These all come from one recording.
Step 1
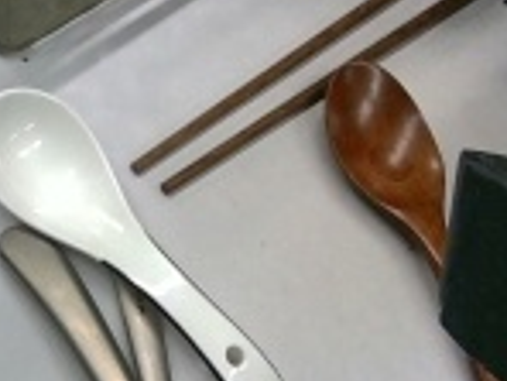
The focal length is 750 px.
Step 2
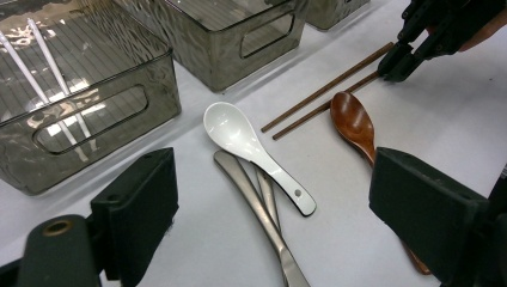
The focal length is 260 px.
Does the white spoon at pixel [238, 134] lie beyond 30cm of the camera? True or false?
False.

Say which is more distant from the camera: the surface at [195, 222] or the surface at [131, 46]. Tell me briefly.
The surface at [131, 46], I'd say.

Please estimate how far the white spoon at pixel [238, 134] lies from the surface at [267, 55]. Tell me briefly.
Around 11.9cm.

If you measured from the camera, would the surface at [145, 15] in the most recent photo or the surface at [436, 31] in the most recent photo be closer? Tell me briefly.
Closer: the surface at [436, 31] in the most recent photo

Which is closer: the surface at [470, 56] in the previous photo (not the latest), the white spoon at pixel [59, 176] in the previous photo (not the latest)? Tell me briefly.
The white spoon at pixel [59, 176] in the previous photo (not the latest) is in front.

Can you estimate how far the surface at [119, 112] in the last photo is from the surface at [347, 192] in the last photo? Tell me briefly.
23.7cm

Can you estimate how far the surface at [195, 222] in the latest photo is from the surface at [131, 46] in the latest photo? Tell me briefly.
It comes to 20.6cm.

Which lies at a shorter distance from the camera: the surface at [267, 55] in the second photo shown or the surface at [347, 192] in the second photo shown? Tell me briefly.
The surface at [347, 192] in the second photo shown is closest.

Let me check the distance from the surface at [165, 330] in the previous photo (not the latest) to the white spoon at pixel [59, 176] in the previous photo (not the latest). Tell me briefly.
Close to 6.2cm.

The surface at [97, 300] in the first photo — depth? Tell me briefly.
23.9cm, roughly.

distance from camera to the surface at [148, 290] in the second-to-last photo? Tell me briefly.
It's about 23.3cm away.

